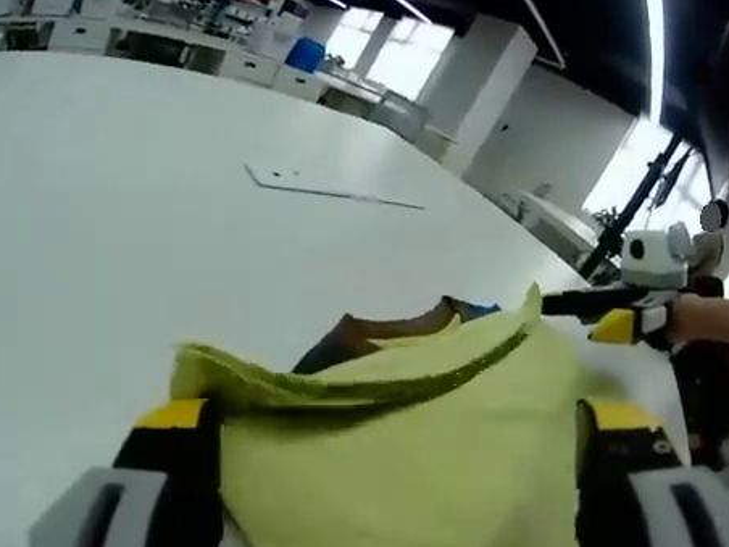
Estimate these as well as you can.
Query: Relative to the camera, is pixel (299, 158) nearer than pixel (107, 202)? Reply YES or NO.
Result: NO
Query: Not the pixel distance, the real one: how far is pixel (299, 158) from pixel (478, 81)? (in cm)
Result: 430.1
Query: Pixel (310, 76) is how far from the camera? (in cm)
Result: 214.0
